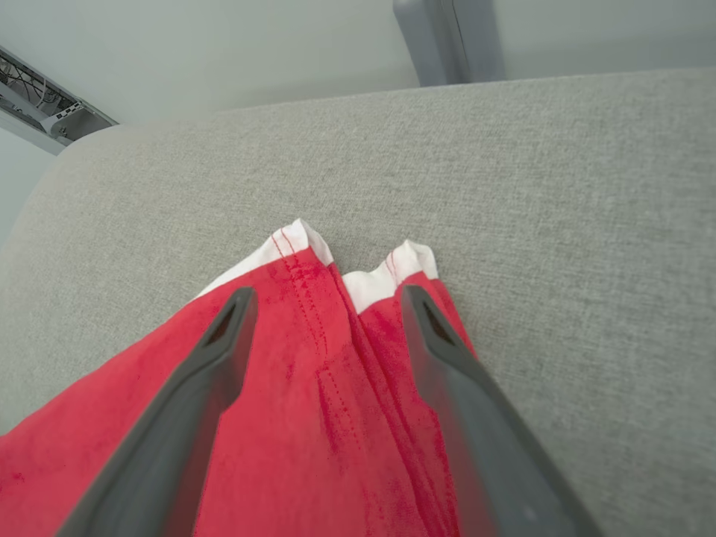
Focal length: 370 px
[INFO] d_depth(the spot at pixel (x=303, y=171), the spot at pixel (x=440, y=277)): 0.060 m
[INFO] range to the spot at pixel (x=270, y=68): 0.616 m
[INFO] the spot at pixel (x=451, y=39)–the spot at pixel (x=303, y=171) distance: 0.365 m
